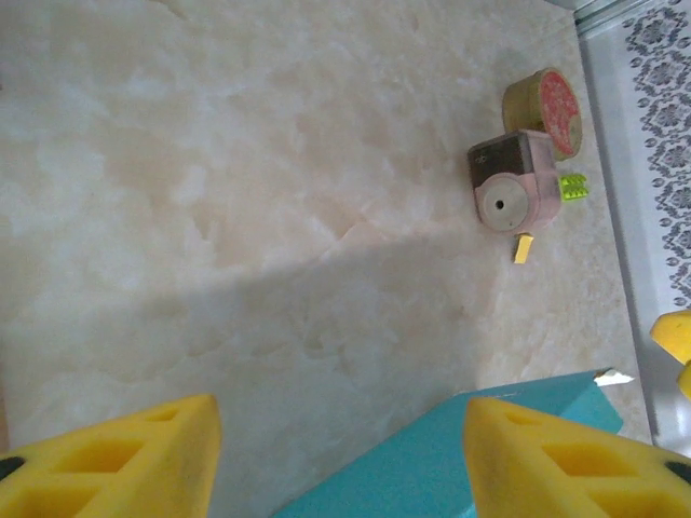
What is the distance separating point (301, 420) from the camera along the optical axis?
262mm

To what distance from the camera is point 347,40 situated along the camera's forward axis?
1.051ft

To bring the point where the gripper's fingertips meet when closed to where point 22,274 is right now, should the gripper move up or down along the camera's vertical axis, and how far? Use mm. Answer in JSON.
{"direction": "up", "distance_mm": 29}

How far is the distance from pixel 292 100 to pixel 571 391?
0.245m

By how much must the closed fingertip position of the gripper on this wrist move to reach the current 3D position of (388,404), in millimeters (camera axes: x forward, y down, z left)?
(213, 68, -35)

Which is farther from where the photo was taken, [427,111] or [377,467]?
[427,111]

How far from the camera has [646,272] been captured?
0.645 m

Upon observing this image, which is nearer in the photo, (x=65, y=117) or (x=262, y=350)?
(x=65, y=117)

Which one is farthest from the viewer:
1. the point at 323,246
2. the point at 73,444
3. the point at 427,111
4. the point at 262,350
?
the point at 427,111

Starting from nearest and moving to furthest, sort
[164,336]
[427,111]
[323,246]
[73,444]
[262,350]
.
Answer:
[73,444] < [164,336] < [262,350] < [323,246] < [427,111]

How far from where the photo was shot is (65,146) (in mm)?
200

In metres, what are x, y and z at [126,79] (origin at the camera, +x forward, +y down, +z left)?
(0.220, -0.096, 0.111)

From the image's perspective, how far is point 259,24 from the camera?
27.4 centimetres

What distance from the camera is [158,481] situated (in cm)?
6.4

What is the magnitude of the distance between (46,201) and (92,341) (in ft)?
0.223

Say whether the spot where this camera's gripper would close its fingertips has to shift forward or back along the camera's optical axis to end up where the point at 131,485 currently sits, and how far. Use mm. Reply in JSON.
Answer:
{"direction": "back", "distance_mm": 36}

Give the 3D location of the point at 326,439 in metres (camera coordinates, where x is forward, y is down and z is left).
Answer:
(0.272, 0.114, 0.008)

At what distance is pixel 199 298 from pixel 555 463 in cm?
20.0

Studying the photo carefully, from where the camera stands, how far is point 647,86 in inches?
24.07

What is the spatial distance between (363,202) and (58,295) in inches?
7.82

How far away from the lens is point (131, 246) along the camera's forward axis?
0.213 metres

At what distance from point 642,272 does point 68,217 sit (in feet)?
2.452

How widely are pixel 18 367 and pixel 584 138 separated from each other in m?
0.654

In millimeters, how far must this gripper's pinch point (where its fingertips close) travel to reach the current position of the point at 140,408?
155

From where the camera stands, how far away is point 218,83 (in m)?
0.252

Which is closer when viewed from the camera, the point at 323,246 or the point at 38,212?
the point at 38,212

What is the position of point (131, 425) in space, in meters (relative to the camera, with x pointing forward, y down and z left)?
(0.075, 0.029, 0.037)
